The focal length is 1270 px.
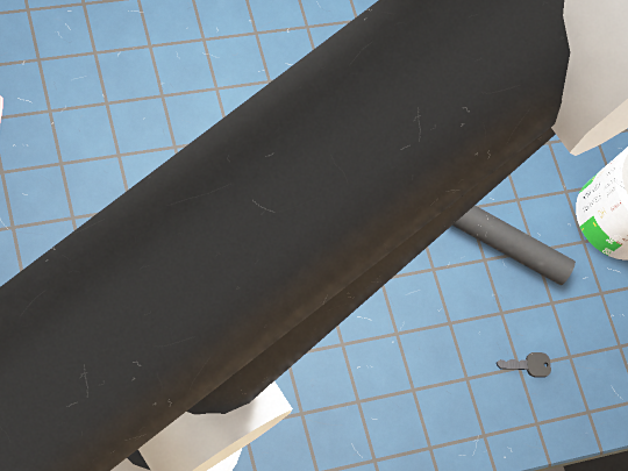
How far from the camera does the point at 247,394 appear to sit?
77.7cm

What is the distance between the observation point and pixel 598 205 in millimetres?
1117

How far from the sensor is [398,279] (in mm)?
1096

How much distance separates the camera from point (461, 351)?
3.565 ft

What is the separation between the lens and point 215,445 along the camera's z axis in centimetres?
79.8

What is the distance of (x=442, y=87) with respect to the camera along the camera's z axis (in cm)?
44.3

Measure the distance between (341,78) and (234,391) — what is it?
1.182ft

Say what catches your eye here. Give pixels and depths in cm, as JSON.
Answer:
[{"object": "key", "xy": [529, 364], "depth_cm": 109.5}]

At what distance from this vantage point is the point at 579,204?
45.35 inches

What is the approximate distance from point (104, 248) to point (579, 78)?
0.179 meters

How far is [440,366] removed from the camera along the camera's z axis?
1077 millimetres

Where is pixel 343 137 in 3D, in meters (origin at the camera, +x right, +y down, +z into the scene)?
(0.010, -0.034, 0.439)

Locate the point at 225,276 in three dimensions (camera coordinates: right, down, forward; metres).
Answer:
(-0.030, 0.014, 0.433)
